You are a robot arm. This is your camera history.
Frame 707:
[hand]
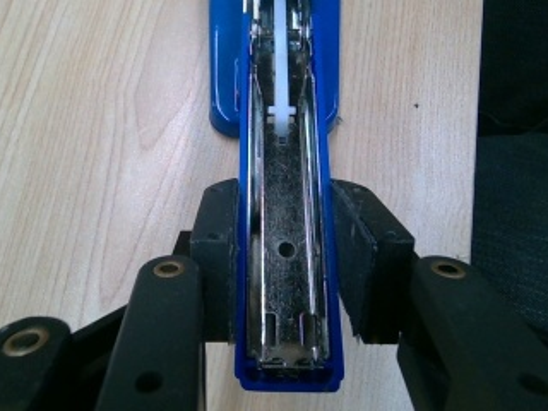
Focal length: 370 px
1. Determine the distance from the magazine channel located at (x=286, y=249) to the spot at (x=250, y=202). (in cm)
1.5 centimetres.
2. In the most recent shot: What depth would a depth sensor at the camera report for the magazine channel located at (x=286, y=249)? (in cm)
9.3 centimetres.
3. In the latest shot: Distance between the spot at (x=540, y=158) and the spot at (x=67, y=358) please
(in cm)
24.3 centimetres.
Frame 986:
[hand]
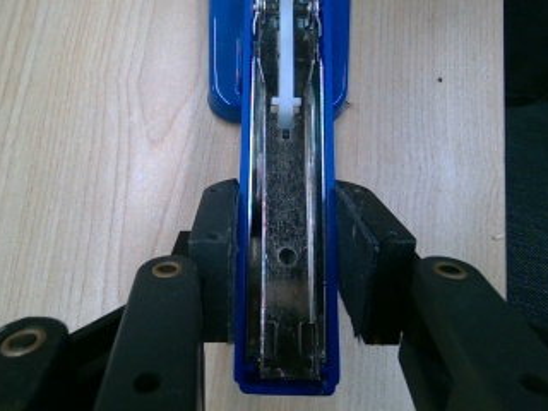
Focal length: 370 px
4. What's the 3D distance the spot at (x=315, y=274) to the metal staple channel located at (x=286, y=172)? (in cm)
2.6 centimetres.
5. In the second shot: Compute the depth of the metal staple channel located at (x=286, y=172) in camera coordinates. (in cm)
9.2 centimetres.
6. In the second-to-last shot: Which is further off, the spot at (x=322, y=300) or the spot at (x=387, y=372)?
The spot at (x=387, y=372).
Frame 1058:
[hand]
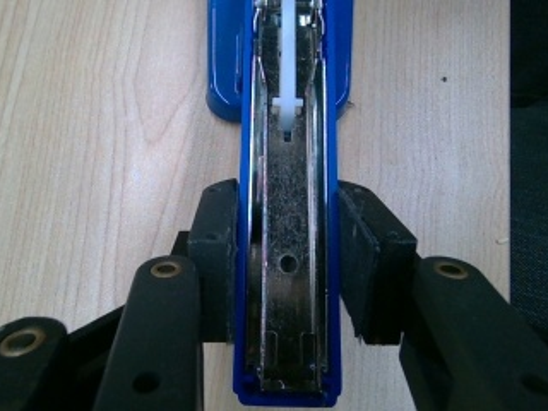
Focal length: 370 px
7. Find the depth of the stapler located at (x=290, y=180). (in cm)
8.9 centimetres.
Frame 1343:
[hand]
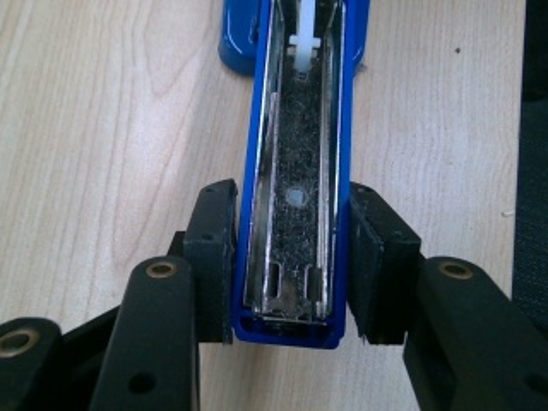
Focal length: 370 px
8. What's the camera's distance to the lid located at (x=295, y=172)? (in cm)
8.4 centimetres.
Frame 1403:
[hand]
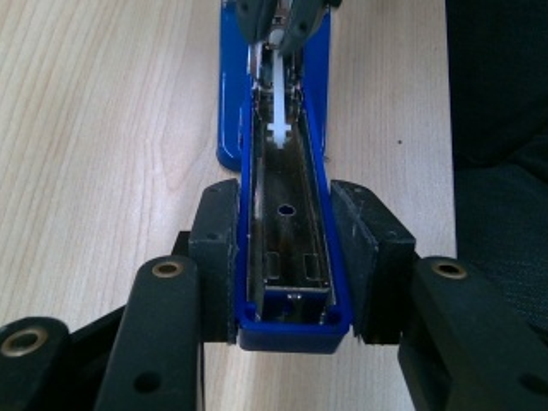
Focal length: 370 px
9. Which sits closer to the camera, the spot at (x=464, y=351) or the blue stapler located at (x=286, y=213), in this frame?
The spot at (x=464, y=351).
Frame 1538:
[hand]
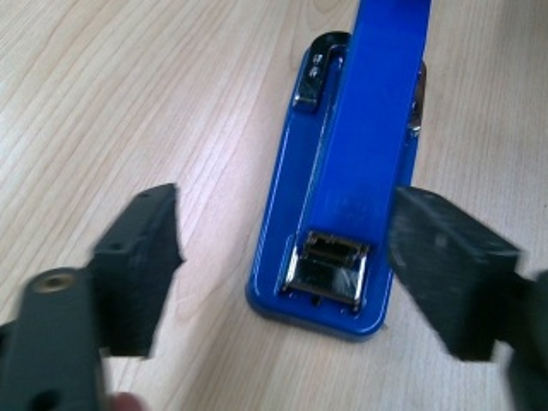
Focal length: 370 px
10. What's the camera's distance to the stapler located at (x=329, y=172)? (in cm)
12.3 centimetres.
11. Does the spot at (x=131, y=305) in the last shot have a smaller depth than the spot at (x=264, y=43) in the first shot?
Yes.
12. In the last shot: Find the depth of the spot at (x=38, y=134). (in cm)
16.0 centimetres.
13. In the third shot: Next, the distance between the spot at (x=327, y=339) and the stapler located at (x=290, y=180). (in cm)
3.7 centimetres.
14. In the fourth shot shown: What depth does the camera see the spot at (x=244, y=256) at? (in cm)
7.9 centimetres.
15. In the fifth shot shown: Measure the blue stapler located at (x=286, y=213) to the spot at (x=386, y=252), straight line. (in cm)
2.7 centimetres.
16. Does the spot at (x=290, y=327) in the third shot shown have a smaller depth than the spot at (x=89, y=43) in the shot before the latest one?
Yes.
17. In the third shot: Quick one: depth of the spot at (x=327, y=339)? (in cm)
8.1 centimetres.
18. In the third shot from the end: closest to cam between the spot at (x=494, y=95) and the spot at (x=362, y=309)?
The spot at (x=362, y=309).
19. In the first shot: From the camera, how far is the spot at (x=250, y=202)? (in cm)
9.7 centimetres.
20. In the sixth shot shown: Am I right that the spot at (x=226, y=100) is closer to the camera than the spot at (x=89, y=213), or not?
No.
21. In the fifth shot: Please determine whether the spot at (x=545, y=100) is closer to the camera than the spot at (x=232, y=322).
No.
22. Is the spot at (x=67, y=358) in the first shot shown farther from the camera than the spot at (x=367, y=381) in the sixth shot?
No.
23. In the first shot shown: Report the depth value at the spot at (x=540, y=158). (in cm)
21.4 centimetres.
